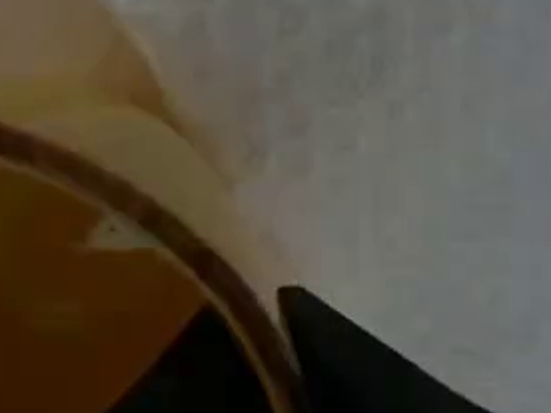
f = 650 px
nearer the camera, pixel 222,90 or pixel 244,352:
pixel 244,352
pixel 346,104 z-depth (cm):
15.3
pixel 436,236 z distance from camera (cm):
16.9
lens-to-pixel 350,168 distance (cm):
15.9
